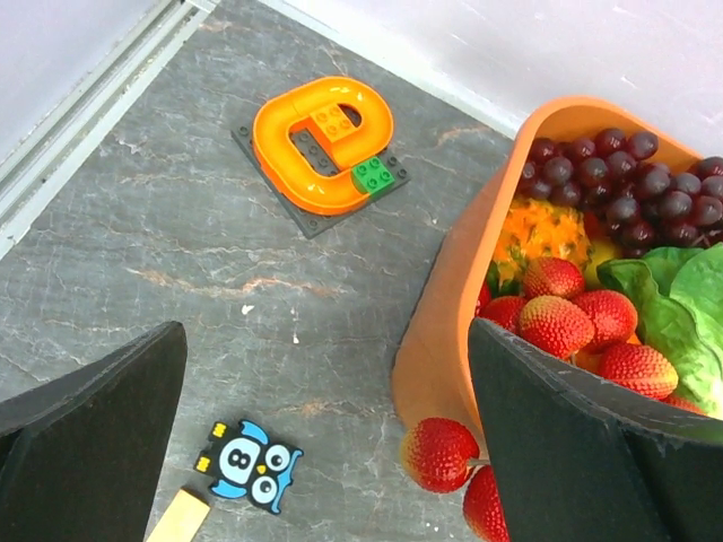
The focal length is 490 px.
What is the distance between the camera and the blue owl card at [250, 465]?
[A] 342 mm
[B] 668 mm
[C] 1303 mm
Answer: [A]
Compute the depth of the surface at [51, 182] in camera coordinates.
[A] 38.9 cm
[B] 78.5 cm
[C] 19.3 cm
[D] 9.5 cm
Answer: [A]
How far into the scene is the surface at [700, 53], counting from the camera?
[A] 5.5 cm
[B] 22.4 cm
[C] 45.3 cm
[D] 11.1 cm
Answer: [C]
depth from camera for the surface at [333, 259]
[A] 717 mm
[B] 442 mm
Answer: [B]
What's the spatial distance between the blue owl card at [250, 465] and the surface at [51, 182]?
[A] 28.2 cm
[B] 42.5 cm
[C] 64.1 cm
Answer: [A]
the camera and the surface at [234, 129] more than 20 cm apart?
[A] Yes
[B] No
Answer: [A]
